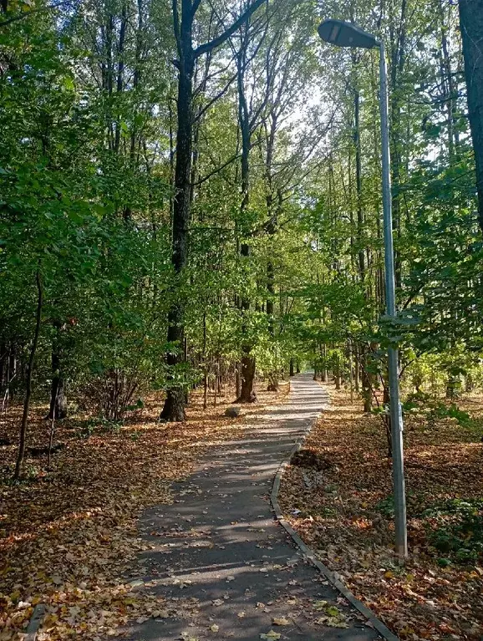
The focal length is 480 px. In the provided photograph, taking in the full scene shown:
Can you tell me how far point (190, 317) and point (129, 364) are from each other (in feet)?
10.0

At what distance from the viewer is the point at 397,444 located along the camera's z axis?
5168mm

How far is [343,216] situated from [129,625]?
10769mm

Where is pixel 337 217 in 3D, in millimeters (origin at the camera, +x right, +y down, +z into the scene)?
(2396, -2573, 11984)

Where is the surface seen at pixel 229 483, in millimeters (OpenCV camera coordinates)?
(-212, 2848, 8367)

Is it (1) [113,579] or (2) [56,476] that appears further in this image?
(2) [56,476]

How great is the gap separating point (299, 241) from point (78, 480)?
1542cm

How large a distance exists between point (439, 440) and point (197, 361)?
1212cm

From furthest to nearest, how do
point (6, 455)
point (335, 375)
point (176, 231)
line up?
point (335, 375) > point (176, 231) > point (6, 455)

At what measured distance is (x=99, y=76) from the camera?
18484 millimetres

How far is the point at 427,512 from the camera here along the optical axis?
23.9 ft

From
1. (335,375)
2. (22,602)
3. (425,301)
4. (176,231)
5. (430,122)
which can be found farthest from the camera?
(335,375)

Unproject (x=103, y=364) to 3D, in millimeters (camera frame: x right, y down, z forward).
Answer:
(-3041, 974, 10523)

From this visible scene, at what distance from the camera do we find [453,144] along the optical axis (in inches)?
240

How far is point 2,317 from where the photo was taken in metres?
9.88

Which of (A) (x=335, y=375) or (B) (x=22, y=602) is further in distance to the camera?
(A) (x=335, y=375)

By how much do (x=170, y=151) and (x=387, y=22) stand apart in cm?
1137

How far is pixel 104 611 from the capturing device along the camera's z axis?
13.3ft

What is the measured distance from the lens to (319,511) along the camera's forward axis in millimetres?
7262

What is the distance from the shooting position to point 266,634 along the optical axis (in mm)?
3748

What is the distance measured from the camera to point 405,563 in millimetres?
5344

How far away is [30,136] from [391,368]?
7.03 m
